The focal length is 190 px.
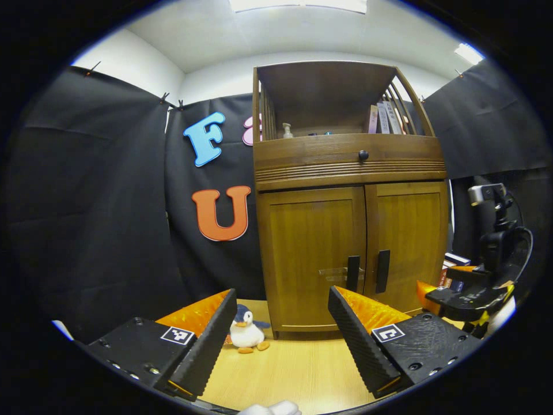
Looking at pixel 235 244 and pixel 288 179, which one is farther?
pixel 235 244

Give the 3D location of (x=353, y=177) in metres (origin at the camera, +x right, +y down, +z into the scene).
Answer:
(0.184, -0.083, 0.411)

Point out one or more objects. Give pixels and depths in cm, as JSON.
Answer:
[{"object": "penguin toy", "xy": [246, 332], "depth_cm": 44.3}]

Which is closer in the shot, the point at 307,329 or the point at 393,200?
the point at 393,200

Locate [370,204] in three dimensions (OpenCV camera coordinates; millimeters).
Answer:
(230, -10, 410)

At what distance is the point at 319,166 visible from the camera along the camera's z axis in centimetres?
42.8

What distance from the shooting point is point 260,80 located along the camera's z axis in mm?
557

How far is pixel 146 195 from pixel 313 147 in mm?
767

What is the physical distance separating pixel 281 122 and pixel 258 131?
1.216ft

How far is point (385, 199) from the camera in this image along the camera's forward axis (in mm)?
403

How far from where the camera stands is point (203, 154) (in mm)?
893

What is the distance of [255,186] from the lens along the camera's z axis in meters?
0.455

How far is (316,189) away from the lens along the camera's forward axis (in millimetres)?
433

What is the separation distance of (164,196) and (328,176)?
789 mm

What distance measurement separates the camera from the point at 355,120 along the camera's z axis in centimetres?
71.8

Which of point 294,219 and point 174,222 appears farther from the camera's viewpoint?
point 174,222

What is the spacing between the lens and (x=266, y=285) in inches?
18.50

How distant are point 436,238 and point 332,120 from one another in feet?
2.284
